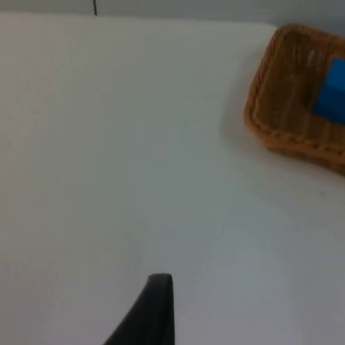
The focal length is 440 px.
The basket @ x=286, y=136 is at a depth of 48.9 centimetres.
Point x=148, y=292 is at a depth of 10.4 centimetres.
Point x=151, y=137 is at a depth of 55.9 centimetres.
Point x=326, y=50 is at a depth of 58.5 centimetres.
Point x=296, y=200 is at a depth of 51.6 centimetres.
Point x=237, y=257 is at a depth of 47.2 centimetres.
